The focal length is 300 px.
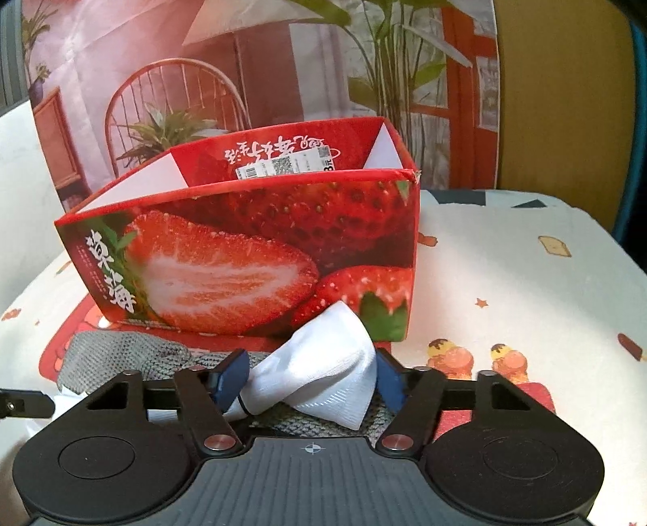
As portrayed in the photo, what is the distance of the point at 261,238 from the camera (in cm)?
18.6

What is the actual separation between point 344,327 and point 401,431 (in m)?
0.081

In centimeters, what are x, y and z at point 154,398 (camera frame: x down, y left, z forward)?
(3.5, 4.8, 7.8)

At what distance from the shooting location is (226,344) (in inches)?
9.82

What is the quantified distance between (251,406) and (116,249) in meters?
0.177

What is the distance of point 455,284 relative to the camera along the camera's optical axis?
272 mm

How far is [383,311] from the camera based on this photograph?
20.9 centimetres

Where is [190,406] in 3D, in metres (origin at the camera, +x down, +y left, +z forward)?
(0.032, 0.032, 0.070)

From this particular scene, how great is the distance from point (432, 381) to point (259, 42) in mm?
637

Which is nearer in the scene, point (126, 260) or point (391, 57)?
point (126, 260)

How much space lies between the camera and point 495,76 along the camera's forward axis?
403 mm

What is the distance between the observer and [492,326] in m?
0.223

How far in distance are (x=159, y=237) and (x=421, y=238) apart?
0.281 meters

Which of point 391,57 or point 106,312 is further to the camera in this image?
point 391,57

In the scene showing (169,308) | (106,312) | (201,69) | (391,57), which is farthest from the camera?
(201,69)

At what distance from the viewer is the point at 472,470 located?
0.143ft

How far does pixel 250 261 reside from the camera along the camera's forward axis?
0.199 m
